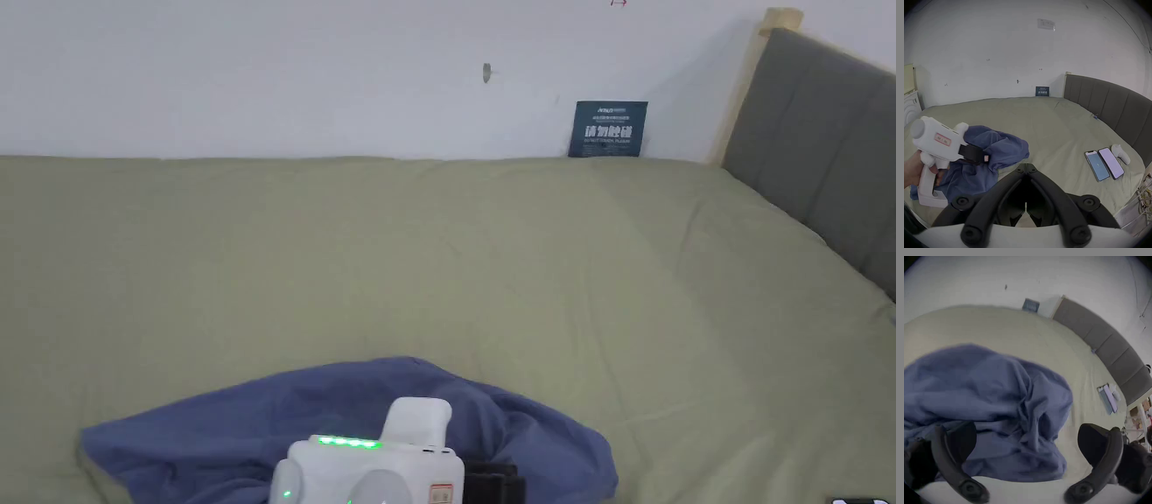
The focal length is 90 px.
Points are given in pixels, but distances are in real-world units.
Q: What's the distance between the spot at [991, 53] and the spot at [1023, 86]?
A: 55.6 cm
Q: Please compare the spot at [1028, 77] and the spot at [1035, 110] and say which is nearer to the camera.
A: The spot at [1035, 110]
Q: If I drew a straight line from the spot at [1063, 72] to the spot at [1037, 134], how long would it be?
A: 102.4 cm
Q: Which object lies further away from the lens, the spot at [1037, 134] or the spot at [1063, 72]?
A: The spot at [1063, 72]
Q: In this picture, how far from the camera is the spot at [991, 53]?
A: 78.4 cm
